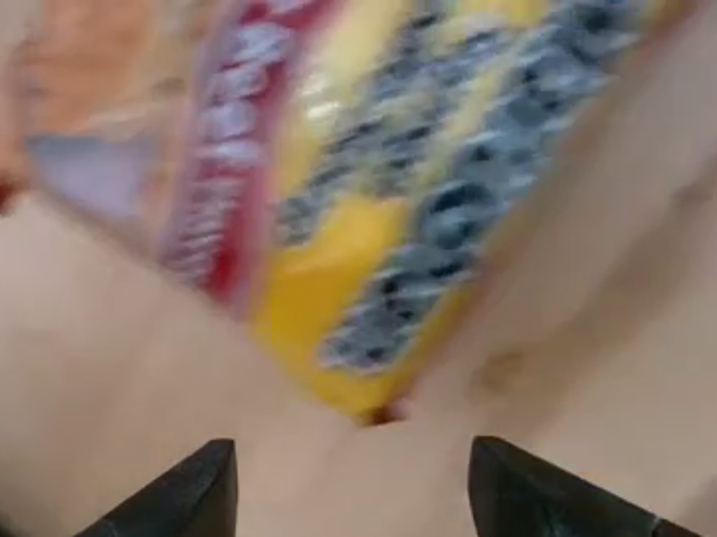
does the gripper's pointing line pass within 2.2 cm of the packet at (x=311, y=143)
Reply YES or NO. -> NO
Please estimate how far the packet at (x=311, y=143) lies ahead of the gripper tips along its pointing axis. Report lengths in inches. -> 1.3
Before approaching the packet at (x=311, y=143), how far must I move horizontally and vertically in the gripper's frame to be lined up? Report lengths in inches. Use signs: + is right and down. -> -0.3, -2.1
